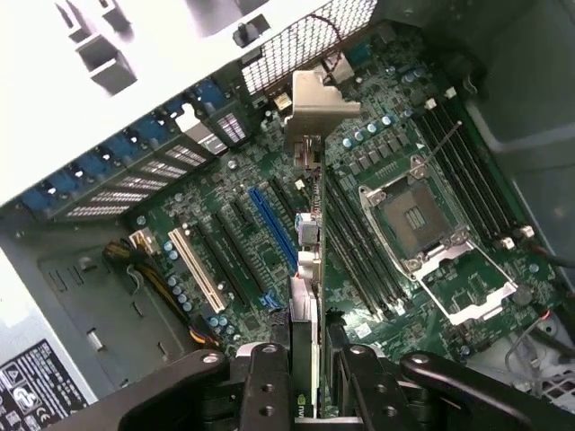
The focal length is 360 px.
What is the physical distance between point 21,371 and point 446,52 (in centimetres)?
38.4

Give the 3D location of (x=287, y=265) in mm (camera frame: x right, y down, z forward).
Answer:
(0, 43, 331)

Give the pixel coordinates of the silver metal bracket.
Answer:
(320,103)

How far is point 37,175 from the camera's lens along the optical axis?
0.595ft

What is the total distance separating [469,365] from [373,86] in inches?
11.04

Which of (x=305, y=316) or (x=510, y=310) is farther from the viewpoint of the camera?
(x=510, y=310)

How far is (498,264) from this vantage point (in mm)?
329

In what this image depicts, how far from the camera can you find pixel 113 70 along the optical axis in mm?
310

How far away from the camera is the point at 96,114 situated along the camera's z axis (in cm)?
17.9

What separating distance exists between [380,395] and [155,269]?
282 mm

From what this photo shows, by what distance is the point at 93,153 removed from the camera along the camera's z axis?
207 mm

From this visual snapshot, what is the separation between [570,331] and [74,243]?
1.496ft

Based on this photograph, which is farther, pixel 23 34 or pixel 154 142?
pixel 23 34

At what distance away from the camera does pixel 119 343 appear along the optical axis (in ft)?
0.779

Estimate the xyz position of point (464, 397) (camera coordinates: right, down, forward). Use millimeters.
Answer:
(44, 44, 86)

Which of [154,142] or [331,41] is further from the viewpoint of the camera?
[331,41]

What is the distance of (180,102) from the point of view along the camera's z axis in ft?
0.702

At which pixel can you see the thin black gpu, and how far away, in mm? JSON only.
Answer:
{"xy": [306, 296], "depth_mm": 148}

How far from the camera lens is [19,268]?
19.3 centimetres
